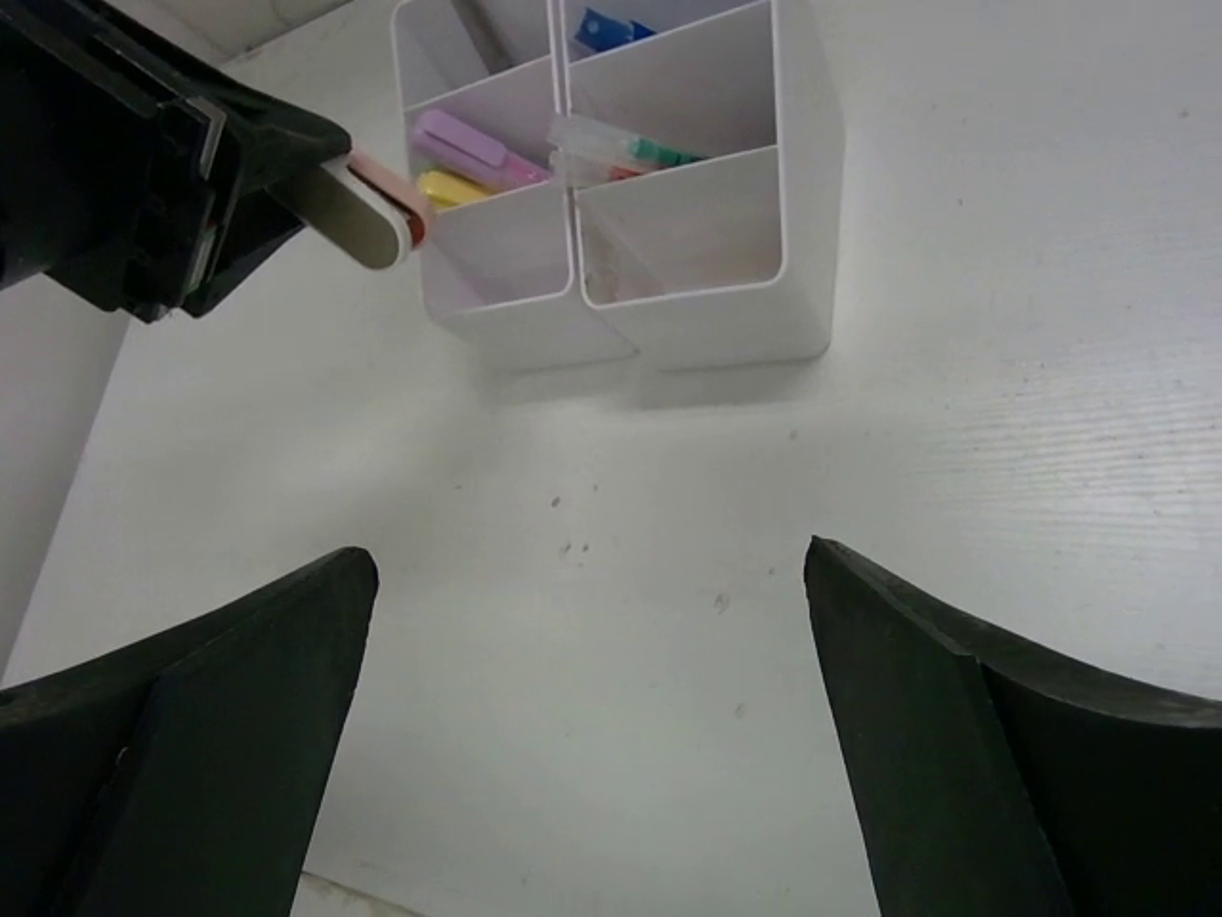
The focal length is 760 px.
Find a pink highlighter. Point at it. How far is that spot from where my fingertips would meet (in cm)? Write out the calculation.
Where the fingertips would meet: at (588, 561), depth: about 14.9 cm
Pink highlighter: at (443, 138), depth: about 36.4 cm
Ahead = object depth - fingertip depth = 36.4 - 14.9 = 21.5 cm
Right of the fingertips: about -7.7 cm
Down from the fingertips: about -17.7 cm
Total distance = sqrt(ahead^2 + right^2 + down^2) = sqrt(21.5^2 + (-7.7)^2 + (-17.7)^2) = 28.9 cm
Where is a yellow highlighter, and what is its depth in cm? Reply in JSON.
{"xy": [455, 186], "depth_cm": 37.8}
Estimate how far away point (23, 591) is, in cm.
65.8
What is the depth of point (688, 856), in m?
0.306
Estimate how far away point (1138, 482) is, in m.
0.271
